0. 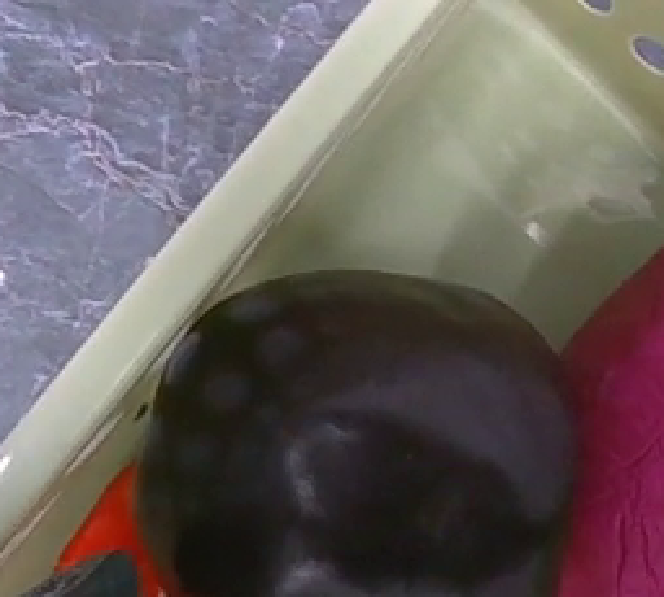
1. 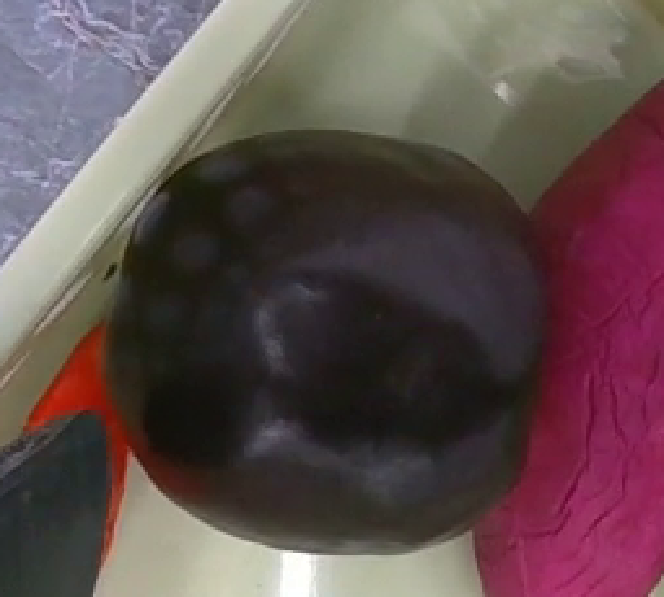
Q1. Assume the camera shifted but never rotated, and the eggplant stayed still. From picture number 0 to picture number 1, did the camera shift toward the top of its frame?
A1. no

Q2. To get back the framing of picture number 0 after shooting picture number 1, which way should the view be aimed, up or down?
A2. up

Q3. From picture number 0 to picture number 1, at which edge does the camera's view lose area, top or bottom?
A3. top

